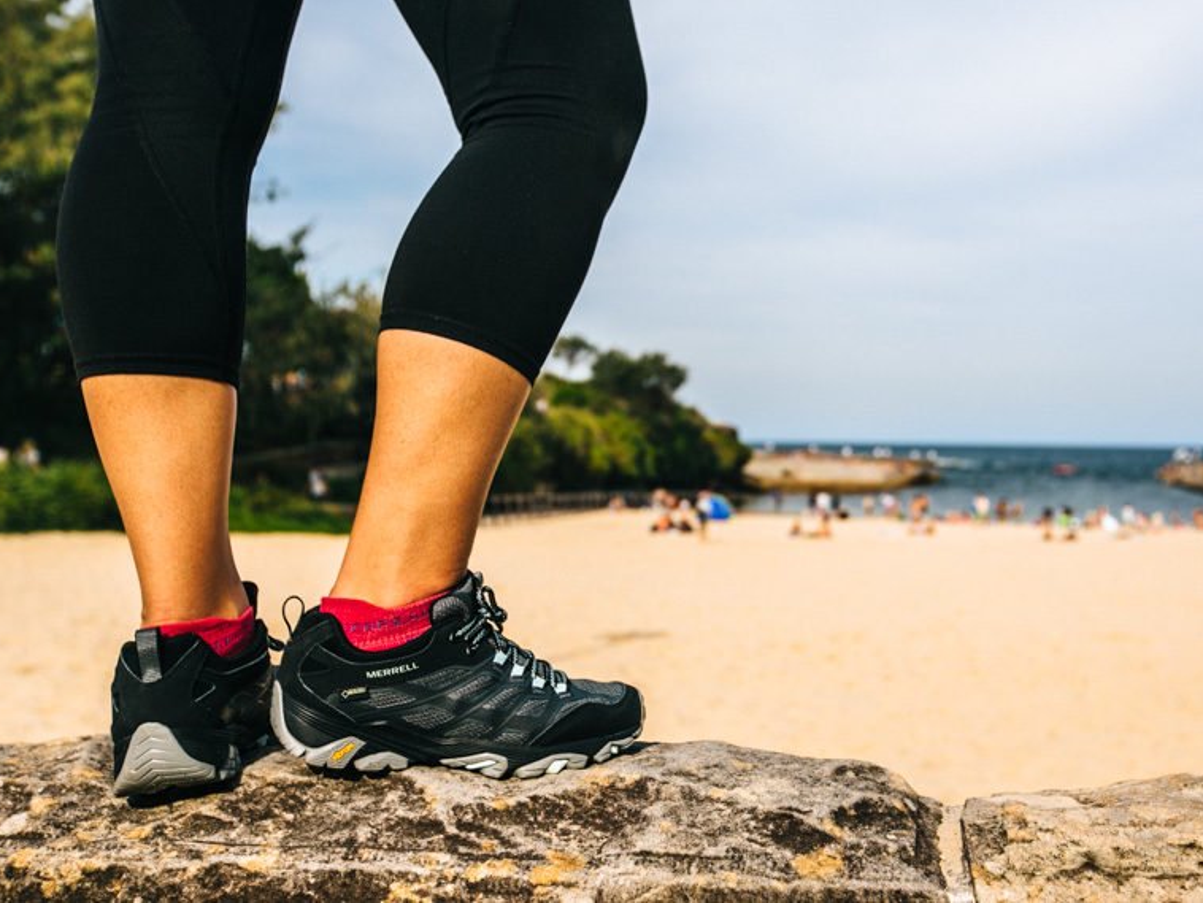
Q1. distance from the black hiking shoe at column 446, row 700 to the red sock at column 381, row 621 (centimeters)? Format: JSON
A1. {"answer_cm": 8}

Q2. What is the true length of the black hiking shoe at column 446, row 700, not its size in pixels (centimeters)? Format: JSON
A2. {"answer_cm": 27}

Q3. What is the depth value of the red sock at column 381, row 621 (centimeters)? Format: JSON
A3. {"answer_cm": 99}

Q4. Depth estimate for the black hiking shoe at column 446, row 700, please. Answer in centimeters. Format: JSON
A4. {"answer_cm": 101}

